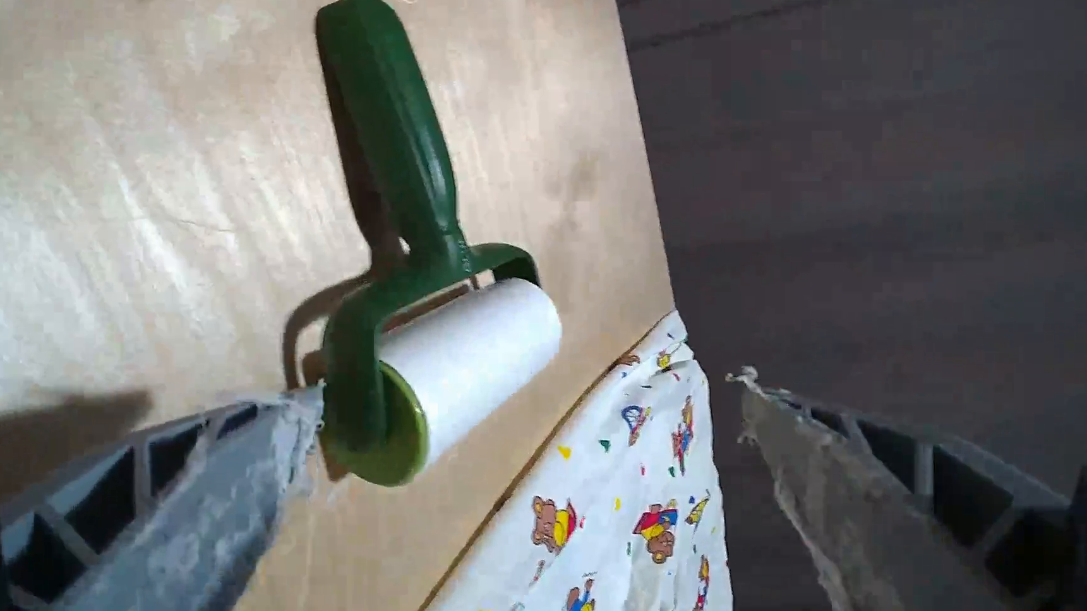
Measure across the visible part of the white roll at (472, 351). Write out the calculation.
True span ≈ 4.0 cm
Edges: (448, 303), (499, 404)
Span in the image = √((499 - 448)² + (404 - 303)²) = 113 px
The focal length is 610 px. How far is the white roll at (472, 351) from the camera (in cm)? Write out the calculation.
Depth = focal length · true span / span in the image = 610 · 4.0 / 113 = 21.6 cm
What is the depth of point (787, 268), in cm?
116.6
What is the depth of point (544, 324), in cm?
25.2
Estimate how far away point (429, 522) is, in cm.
23.5
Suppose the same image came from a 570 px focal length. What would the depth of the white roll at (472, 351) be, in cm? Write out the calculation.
Depth = focal length · true span / span in the image = 570 · 4.0 / 113 = 20.2 cm
